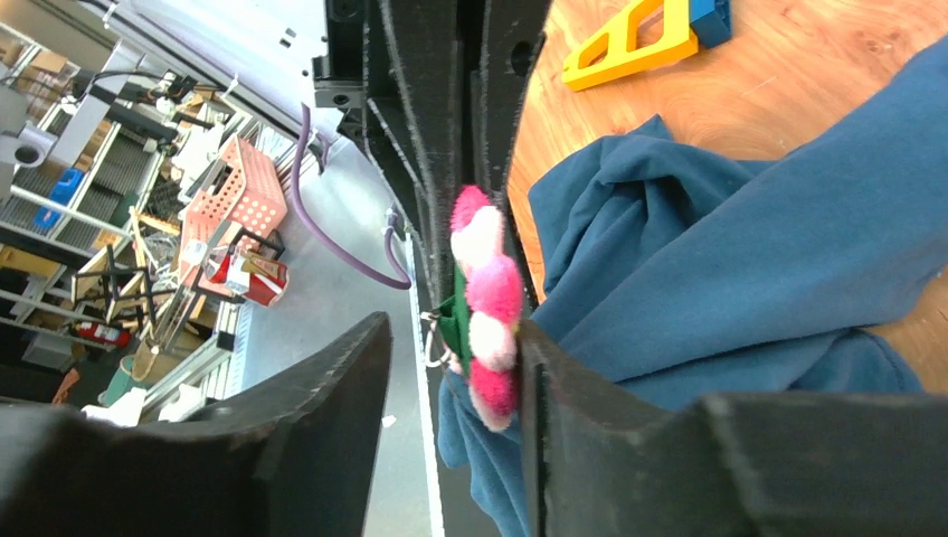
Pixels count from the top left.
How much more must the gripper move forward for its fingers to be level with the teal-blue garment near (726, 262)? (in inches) about 1.0 in
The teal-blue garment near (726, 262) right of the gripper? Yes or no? yes
